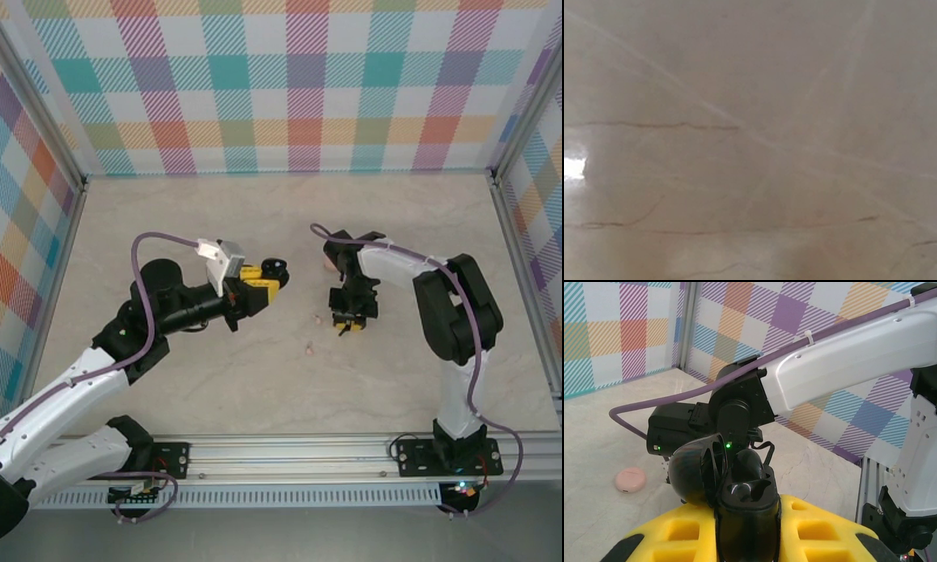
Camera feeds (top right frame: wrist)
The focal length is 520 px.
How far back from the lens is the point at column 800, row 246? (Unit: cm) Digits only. 7.5
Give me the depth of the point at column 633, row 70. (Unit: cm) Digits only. 6.1
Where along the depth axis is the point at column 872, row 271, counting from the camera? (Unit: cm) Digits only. 7.8
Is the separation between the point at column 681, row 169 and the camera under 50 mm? no
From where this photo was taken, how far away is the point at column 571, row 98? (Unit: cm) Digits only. 6.3
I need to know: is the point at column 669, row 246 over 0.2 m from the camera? no
